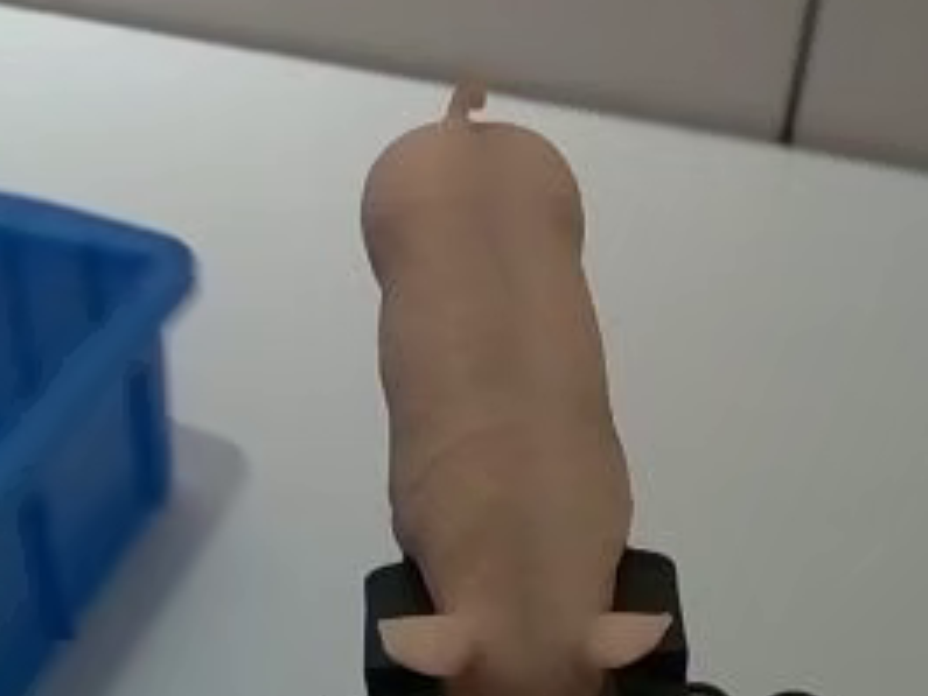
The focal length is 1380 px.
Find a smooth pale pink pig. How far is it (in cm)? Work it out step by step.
Position in the image: (495, 421)
Endpoints: (389, 490), (623, 446)
Apparent size = √((623 − 389)² + (490 − 446)²) = 238 px
Physical size ≈ 2.9 cm
Distance from the camera = focal length × physical size ÷ apparent size = 1380 × 2.9 ÷ 238 = 16.8 cm
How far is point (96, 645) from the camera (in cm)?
32.2
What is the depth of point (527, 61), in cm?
56.0
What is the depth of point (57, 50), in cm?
57.3
